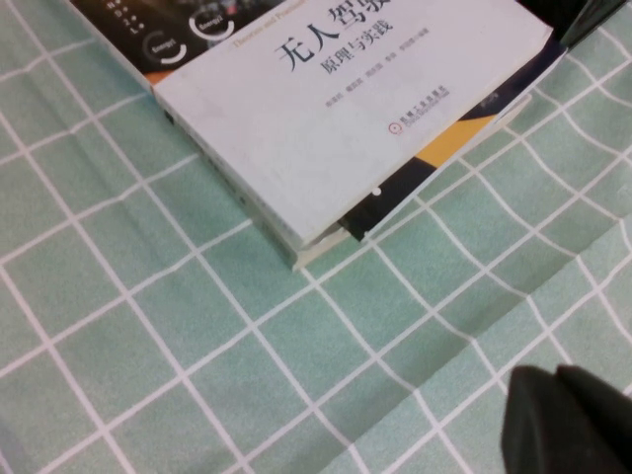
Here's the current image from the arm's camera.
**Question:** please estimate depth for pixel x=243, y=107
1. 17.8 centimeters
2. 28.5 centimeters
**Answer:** 2. 28.5 centimeters

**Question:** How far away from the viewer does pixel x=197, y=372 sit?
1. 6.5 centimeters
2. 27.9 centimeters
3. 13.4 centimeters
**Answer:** 2. 27.9 centimeters

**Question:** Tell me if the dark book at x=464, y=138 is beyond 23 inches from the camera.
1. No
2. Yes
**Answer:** 1. No

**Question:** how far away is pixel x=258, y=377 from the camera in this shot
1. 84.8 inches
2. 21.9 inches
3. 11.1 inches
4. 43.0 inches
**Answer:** 3. 11.1 inches

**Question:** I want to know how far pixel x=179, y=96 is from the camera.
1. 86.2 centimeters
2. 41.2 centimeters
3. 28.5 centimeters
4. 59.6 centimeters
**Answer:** 3. 28.5 centimeters

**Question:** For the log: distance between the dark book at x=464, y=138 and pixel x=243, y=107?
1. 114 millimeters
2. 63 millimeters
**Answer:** 1. 114 millimeters

